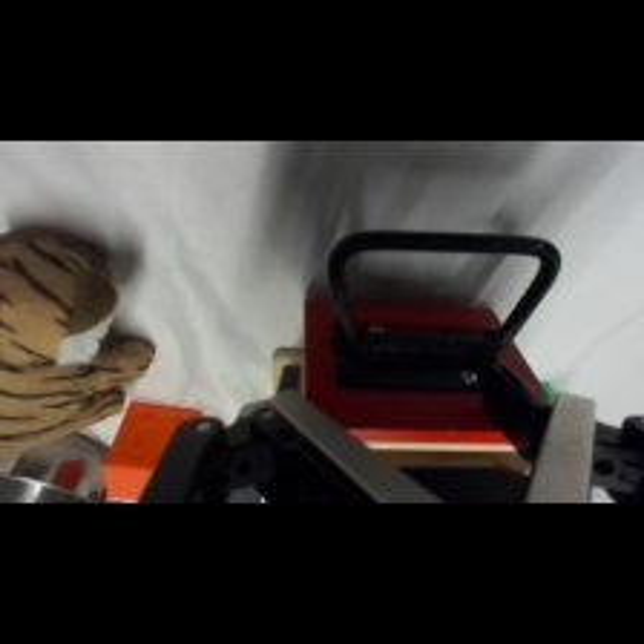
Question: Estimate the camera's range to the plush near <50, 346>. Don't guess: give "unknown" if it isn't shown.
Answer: 156 millimetres or so.

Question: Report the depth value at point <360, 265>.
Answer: Roughly 195 millimetres from the viewpoint.

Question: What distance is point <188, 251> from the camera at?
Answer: Estimated at 185 millimetres.

